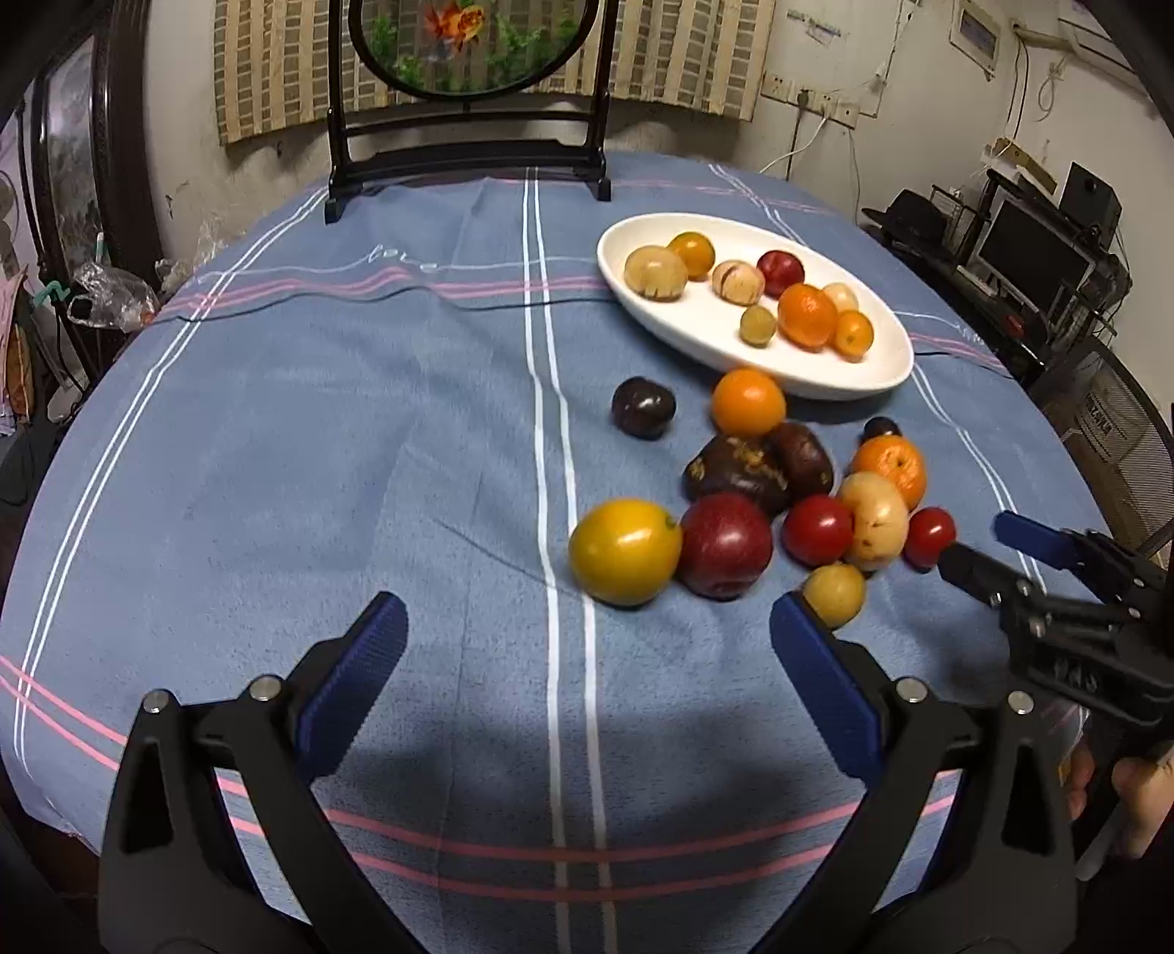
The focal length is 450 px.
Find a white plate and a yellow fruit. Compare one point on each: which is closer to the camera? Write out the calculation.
White plate: pixel (734, 360), depth ≈ 22.6 cm
Yellow fruit: pixel (624, 551), depth ≈ 14.6 cm
Depths: 14.6 < 22.6
Closer to the camera: yellow fruit
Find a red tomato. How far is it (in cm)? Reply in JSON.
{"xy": [932, 536], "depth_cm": 17.1}
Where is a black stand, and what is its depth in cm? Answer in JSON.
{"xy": [470, 169], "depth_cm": 50.7}
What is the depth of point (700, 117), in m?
0.92
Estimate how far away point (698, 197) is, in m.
0.50
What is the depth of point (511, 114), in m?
0.43
